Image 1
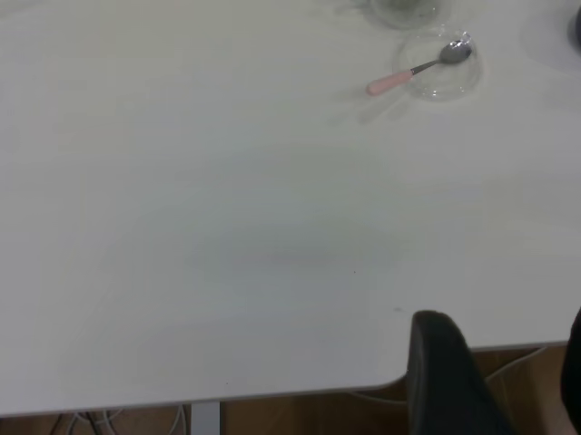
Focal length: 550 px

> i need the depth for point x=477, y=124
roughly 55.9cm
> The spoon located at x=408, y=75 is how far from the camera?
roughly 57.9cm
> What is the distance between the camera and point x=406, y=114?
roughly 56.6cm
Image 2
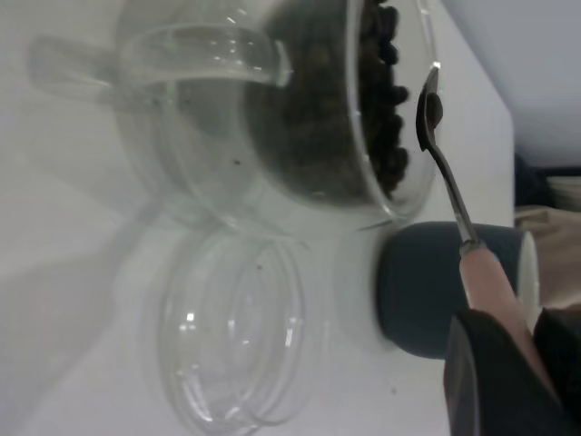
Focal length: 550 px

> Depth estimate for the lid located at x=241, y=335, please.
roughly 25.3cm
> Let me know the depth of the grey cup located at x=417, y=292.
roughly 36.0cm
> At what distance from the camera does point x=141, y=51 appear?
roughly 20.5cm
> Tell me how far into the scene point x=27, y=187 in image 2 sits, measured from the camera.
roughly 16.5cm
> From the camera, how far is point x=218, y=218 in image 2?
roughly 24.1cm
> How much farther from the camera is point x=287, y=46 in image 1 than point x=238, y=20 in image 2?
35.0cm
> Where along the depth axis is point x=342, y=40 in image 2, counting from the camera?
roughly 16.4cm
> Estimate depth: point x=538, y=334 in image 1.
roughly 47.2cm
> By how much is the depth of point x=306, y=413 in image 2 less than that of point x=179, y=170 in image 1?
23.7cm
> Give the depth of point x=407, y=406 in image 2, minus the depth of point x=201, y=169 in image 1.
-11.0cm
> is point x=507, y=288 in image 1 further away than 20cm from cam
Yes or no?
yes
